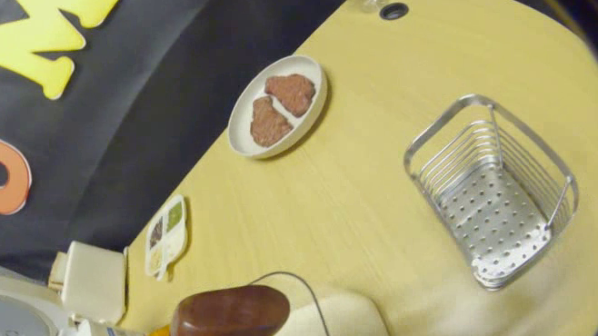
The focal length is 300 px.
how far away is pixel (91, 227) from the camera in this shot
That's 663 millimeters.

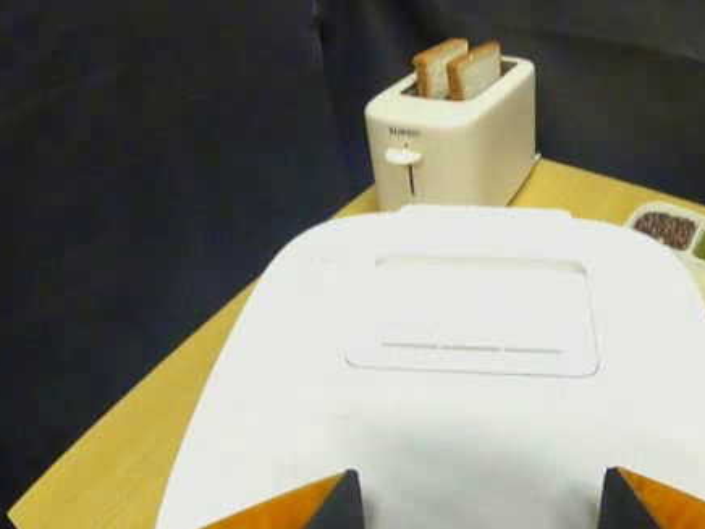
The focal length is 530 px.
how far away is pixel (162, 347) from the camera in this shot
That's 907 millimeters.

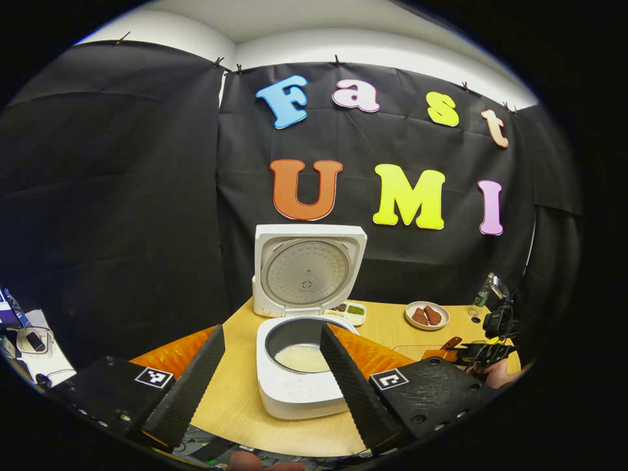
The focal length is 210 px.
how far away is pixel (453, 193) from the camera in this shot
That's 778 millimeters.

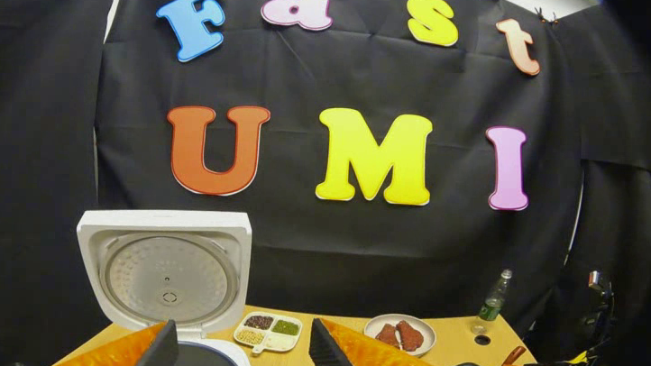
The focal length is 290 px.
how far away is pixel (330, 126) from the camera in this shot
That's 792 millimeters.

